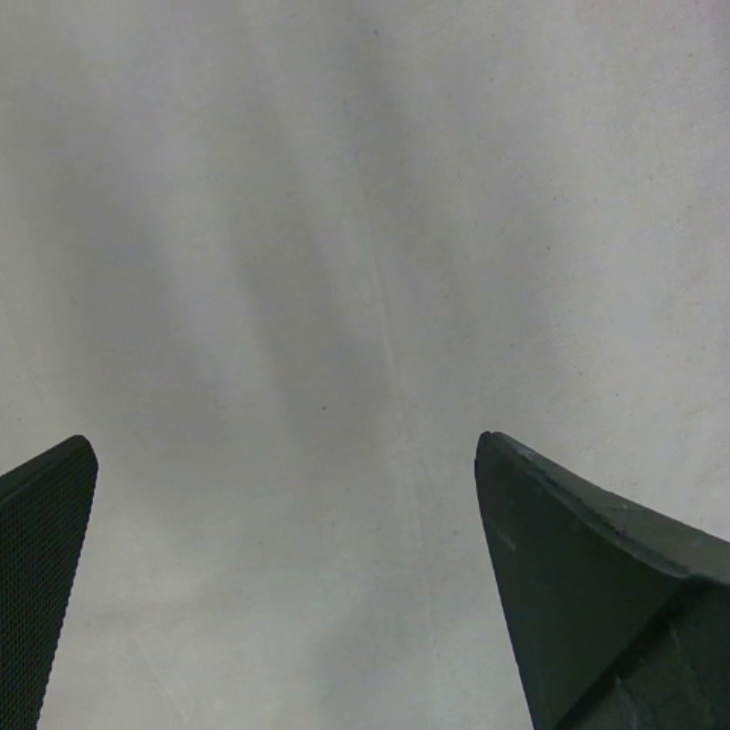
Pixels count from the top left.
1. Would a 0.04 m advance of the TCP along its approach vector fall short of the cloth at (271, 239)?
yes
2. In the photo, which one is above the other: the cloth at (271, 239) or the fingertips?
the cloth at (271, 239)
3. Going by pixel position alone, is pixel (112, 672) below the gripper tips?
yes
